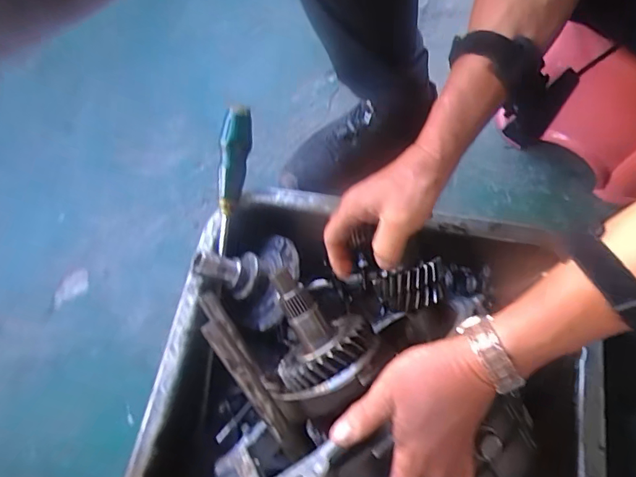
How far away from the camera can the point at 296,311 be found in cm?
41.7

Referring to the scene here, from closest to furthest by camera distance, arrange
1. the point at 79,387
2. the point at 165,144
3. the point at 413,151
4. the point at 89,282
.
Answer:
1. the point at 413,151
2. the point at 79,387
3. the point at 89,282
4. the point at 165,144

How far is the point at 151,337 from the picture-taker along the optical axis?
615 millimetres

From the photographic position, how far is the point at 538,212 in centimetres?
62.8

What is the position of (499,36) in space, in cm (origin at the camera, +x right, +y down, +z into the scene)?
(14.6, -16.2, 36.4)

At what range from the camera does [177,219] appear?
2.199 feet

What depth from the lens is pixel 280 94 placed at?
2.411 feet

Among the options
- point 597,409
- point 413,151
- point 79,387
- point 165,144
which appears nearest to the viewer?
point 413,151

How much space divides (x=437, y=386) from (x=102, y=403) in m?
0.432

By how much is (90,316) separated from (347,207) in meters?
0.401

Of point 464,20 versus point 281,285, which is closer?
point 281,285

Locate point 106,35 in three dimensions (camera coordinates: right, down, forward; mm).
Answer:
(-435, -419, 983)

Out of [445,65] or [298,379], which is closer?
[298,379]

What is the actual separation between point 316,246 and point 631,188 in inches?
17.55

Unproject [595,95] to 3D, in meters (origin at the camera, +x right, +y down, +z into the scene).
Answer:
(0.322, -0.166, 0.523)

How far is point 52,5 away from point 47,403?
0.781m

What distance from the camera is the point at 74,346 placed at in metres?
0.597

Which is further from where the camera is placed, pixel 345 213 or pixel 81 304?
pixel 81 304

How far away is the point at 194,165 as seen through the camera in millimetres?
703

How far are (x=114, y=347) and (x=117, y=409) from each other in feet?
0.246

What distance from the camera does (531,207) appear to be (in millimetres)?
632

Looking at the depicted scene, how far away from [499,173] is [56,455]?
26.15 inches

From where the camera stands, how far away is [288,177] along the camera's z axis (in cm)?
64.9
